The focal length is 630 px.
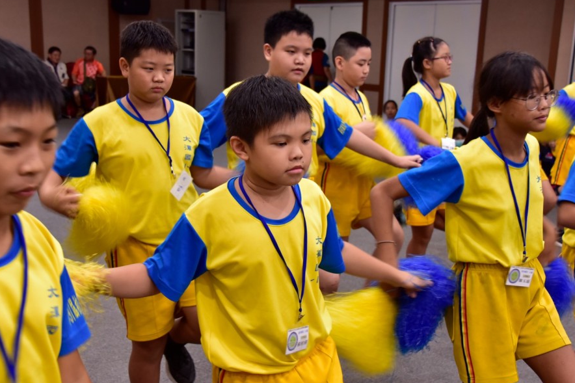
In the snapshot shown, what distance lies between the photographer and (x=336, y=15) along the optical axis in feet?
37.1

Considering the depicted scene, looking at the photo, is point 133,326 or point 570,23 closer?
point 133,326

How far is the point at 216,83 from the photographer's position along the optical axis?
13.3 m

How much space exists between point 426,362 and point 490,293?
4.01 ft

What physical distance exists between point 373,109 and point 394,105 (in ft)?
9.25

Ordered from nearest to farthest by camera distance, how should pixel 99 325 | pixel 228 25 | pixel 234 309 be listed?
1. pixel 234 309
2. pixel 99 325
3. pixel 228 25

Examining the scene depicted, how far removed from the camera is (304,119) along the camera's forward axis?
1527 mm

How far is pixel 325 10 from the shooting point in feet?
37.8

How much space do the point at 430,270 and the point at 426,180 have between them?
0.27 meters

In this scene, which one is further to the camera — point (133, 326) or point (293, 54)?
point (293, 54)

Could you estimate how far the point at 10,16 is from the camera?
469 inches

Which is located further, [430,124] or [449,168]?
[430,124]

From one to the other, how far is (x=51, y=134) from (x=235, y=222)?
58 cm

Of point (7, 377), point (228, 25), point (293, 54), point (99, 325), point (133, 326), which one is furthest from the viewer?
point (228, 25)

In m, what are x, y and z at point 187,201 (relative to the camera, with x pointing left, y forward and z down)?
(0.36, 2.26, 0.04)

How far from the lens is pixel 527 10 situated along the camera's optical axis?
28.6 feet

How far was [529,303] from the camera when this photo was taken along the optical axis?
1.91 m

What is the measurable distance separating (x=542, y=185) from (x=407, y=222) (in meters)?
1.52

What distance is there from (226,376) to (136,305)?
0.73 meters

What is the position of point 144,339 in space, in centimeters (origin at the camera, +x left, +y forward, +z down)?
(50, 219, 51)

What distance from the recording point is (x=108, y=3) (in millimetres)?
13012

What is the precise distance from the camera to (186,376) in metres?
2.53

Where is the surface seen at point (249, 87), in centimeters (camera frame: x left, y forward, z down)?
(9, 158, -26)
